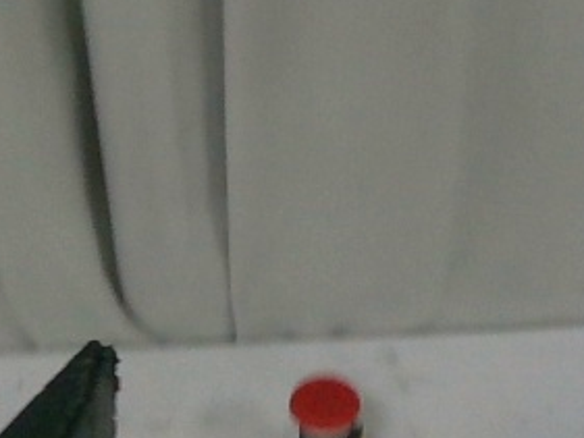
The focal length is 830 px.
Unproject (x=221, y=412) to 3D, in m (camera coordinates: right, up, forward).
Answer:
(-0.047, -0.126, 0.552)

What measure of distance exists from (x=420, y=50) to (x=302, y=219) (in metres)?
0.127

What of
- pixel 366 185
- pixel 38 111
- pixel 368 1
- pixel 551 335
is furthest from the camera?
pixel 551 335

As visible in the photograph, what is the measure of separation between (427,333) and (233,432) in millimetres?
147

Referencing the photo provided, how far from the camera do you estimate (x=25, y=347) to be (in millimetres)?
585

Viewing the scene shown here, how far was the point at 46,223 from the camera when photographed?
48.1 centimetres

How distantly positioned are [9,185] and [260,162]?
142mm

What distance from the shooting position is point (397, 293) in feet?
1.784

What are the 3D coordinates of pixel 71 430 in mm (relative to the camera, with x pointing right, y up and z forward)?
(-22, -21, 82)

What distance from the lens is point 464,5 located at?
1.297ft

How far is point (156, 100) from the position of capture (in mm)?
426

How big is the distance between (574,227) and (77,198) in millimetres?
294

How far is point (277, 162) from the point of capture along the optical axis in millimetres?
453

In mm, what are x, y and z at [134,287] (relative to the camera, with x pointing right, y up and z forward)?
(-101, -43, 528)

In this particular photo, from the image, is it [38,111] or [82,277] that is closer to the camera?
[38,111]

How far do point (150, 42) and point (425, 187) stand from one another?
0.175 metres

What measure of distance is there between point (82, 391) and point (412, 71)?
354 millimetres

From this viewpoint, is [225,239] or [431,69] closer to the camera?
[431,69]

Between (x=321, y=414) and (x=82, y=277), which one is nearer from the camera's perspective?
(x=321, y=414)

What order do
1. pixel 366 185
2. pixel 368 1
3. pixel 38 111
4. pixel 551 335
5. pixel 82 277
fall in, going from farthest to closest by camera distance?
pixel 551 335
pixel 82 277
pixel 366 185
pixel 38 111
pixel 368 1

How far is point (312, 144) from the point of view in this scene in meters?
0.445

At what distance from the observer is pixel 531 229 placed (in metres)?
0.502

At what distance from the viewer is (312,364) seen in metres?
0.581
